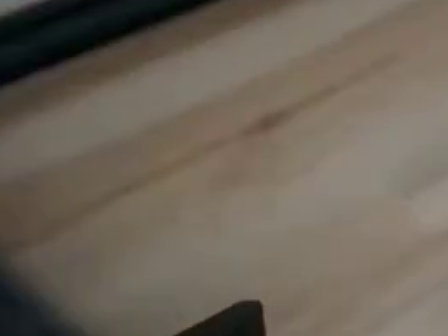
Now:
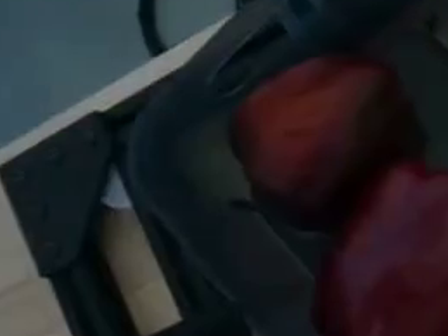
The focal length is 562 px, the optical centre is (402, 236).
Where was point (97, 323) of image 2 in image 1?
out of view
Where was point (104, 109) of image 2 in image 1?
out of view
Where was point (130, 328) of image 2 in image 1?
out of view
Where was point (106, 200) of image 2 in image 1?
out of view
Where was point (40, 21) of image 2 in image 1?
out of view
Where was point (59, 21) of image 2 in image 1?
out of view
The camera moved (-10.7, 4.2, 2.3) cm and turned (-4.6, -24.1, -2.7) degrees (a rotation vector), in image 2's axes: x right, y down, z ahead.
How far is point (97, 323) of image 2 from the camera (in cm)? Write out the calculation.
Same point in image 1: out of view, so can't triangulate
Depth ~ 26.7 cm
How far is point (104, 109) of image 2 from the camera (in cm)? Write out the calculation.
Same point in image 1: out of view, so can't triangulate
Depth ~ 28.3 cm
